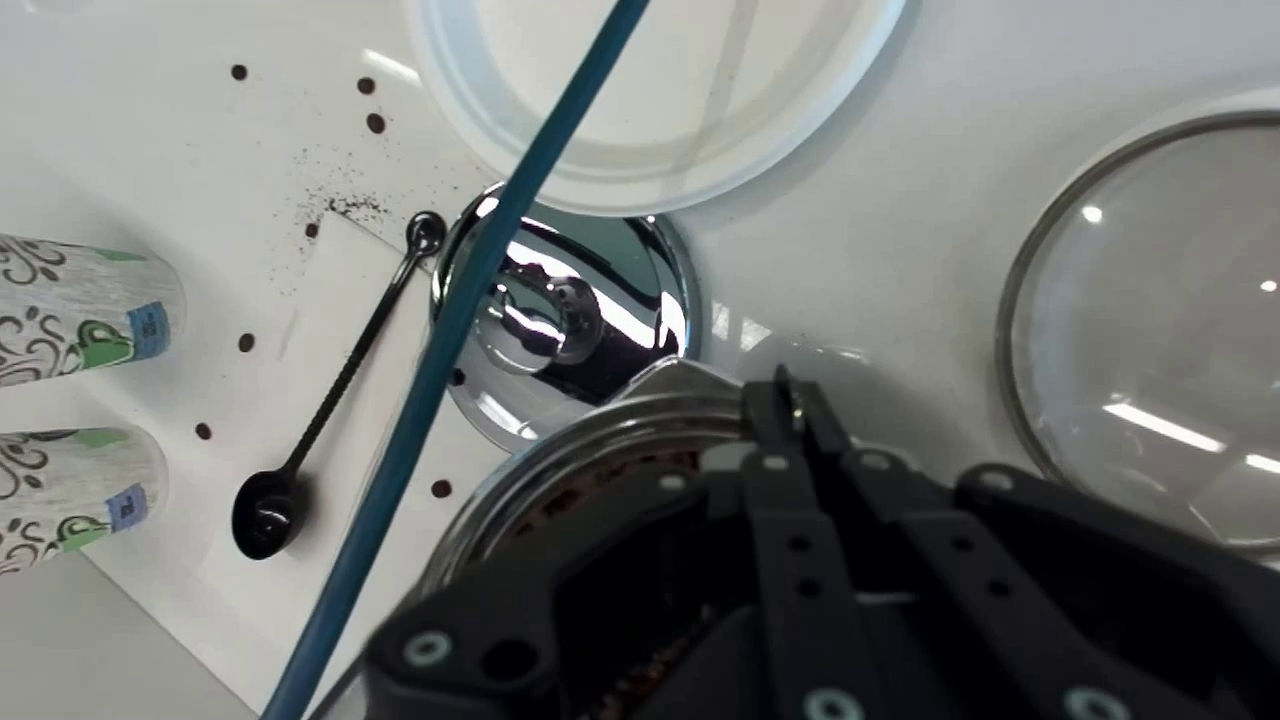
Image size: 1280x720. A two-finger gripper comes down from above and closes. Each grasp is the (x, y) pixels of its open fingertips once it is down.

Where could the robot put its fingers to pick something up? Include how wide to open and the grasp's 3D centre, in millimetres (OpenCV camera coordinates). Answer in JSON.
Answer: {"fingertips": [[317, 394], [356, 421]], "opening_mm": 30, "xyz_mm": [-162, 24, 386]}

